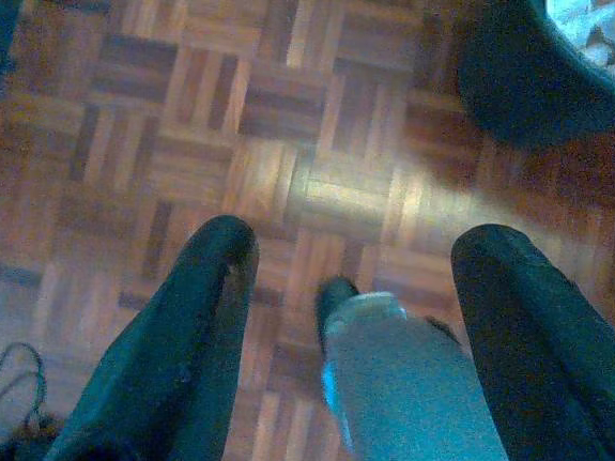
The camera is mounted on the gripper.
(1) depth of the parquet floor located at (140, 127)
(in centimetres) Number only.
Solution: 68.0
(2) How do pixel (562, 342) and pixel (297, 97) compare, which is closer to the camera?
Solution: pixel (562, 342)
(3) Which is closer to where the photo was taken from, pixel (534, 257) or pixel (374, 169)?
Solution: pixel (534, 257)
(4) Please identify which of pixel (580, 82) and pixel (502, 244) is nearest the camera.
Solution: pixel (502, 244)
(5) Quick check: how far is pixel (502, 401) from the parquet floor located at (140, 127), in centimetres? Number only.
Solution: 69.6
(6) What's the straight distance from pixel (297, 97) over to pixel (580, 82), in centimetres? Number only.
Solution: 39.4
